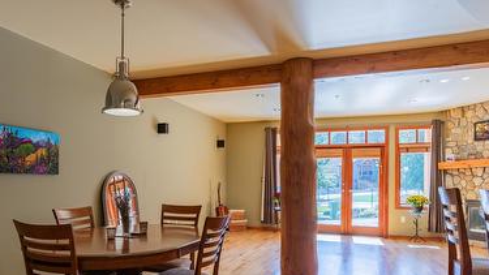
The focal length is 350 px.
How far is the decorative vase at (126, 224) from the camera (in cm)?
299.8
